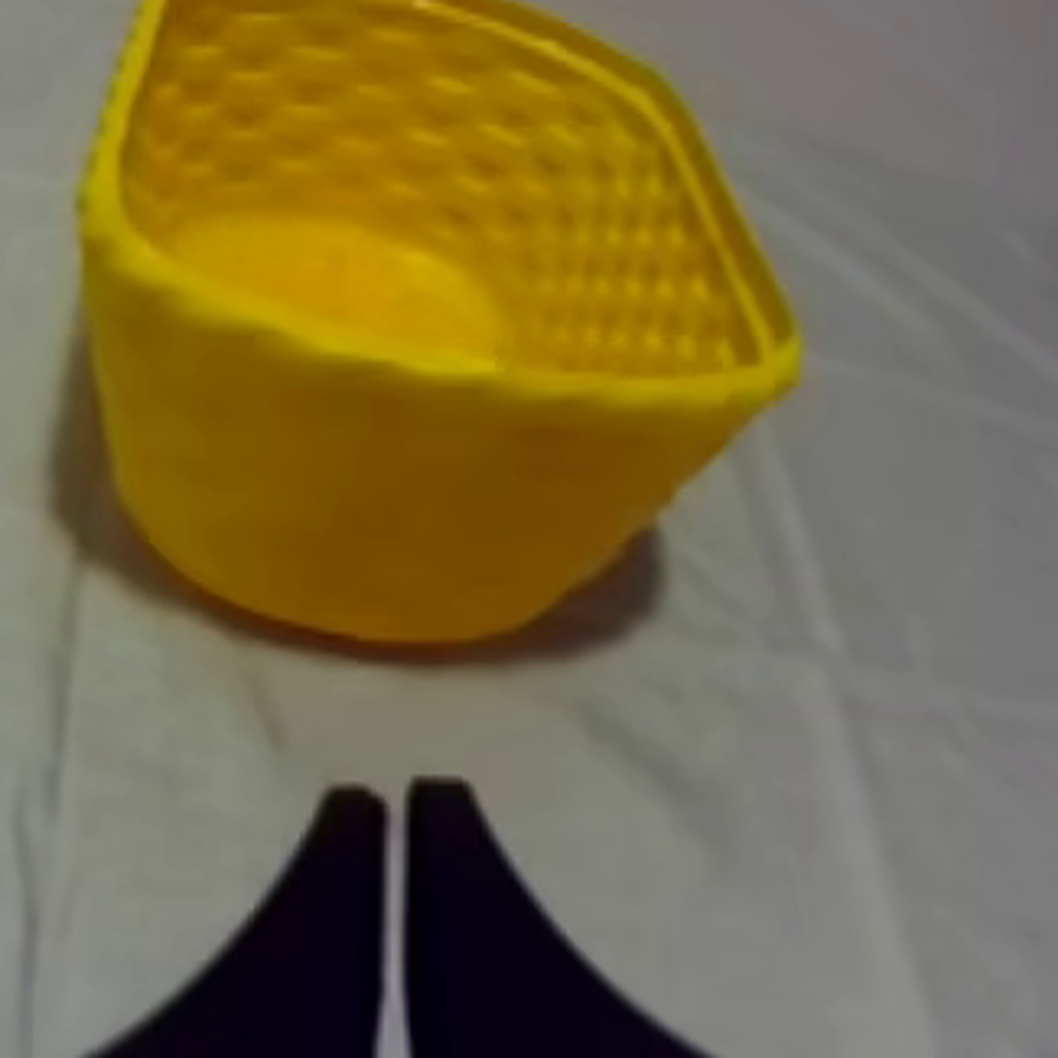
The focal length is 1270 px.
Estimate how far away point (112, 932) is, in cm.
26.2
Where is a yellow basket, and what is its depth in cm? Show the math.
Pixel: (489, 421)
Opposite edges: (83, 220), (753, 412)
Size in the image = √((753 - 83)² + (412 - 220)²) = 697 px
Real size ≈ 15.4 cm
Depth = focal length · real size / size in the image = 1270 · 15.4 / 697 = 28.1 cm
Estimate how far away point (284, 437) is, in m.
0.268
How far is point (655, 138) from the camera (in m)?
0.403
